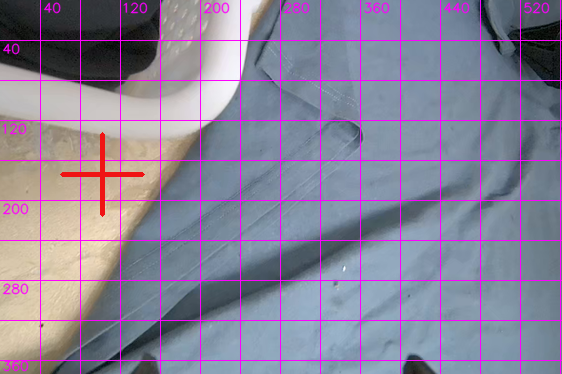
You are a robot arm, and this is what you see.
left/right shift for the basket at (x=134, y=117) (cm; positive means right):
-5
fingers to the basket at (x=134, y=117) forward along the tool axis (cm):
5
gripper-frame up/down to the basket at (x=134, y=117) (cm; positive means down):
-6
